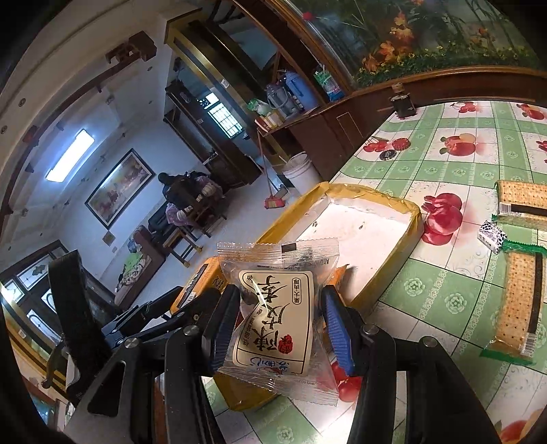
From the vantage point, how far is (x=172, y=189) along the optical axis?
8.968ft

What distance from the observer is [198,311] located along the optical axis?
15.8 cm

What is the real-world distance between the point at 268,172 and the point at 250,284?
284.2 cm

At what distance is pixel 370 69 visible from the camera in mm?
898

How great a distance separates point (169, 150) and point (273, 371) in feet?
17.846

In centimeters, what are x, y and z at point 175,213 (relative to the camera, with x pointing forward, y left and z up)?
(302.8, 163.2, 33.8)

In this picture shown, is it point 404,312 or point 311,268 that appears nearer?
point 311,268

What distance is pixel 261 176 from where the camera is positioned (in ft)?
12.137

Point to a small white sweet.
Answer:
[492, 236]

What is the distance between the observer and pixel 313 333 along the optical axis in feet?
0.333

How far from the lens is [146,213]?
4250mm

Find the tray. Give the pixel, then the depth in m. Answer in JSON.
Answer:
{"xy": [397, 205], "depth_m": 0.221}

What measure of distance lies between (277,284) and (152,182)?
5282 mm

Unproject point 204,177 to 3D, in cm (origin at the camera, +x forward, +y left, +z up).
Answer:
(335.3, 126.7, 98.6)

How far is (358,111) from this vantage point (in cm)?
117.2

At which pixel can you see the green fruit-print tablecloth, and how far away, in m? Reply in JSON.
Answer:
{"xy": [444, 164], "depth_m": 0.238}

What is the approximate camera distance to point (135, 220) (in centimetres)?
412.9

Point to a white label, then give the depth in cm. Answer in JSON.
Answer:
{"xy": [277, 328], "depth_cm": 10.2}

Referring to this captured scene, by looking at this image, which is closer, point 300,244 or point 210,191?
point 300,244

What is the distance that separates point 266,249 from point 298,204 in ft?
0.700
